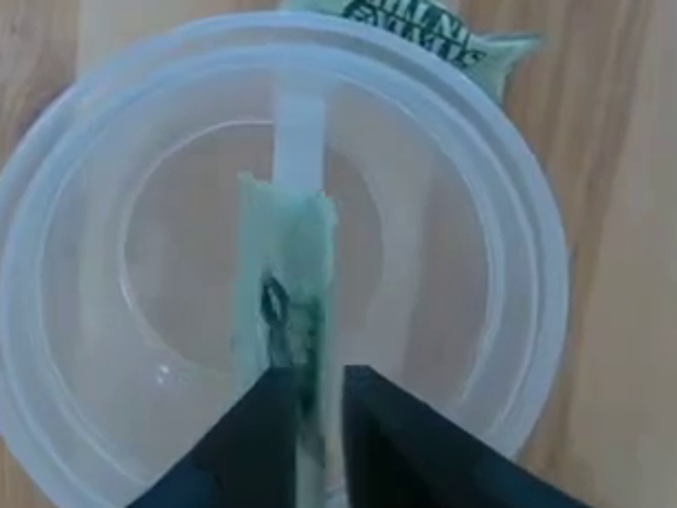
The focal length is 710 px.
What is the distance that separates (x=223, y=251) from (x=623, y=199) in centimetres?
10.4

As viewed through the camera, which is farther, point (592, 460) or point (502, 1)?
point (592, 460)

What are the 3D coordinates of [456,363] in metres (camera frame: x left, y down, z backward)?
(-0.031, 0.030, -0.196)

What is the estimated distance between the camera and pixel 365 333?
189mm

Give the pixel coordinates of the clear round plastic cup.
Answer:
(60,203)

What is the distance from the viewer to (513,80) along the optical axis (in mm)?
181

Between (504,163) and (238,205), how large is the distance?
0.071 metres

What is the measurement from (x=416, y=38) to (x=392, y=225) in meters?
0.046

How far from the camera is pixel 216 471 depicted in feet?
0.229

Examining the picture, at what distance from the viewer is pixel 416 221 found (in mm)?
185

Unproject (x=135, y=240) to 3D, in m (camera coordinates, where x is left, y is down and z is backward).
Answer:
(0.051, -0.003, -0.173)

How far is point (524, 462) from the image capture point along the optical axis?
0.206 metres

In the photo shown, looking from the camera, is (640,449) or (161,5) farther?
(640,449)

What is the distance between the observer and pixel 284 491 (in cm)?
7.0

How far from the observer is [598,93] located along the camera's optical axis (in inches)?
7.30

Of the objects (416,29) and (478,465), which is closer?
(478,465)

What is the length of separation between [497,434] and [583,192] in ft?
0.250

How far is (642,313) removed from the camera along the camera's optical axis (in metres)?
0.202
